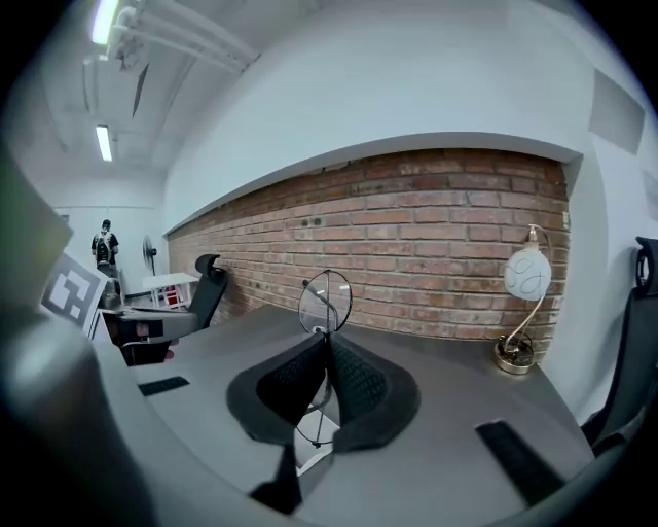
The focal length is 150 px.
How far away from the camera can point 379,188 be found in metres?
0.543

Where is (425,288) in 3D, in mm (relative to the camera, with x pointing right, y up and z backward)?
(342, -96, -502)

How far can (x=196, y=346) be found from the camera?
16.30 inches

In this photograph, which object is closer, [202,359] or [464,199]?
[202,359]

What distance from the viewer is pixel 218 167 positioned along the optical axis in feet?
2.901

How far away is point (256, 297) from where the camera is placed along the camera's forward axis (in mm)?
962

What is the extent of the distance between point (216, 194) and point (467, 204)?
1.383 m

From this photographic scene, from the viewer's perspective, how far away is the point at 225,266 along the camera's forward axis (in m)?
1.146

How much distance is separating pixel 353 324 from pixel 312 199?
0.592 metres

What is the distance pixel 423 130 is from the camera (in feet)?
1.088

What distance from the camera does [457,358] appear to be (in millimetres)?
357

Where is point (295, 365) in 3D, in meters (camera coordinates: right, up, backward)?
(-0.018, -0.057, -0.074)

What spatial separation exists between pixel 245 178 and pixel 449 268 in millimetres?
1019

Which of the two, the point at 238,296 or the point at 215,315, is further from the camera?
the point at 215,315

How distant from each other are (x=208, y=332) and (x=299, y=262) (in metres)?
0.514

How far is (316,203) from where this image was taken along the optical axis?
2.233 feet

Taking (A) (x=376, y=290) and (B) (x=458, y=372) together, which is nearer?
(B) (x=458, y=372)
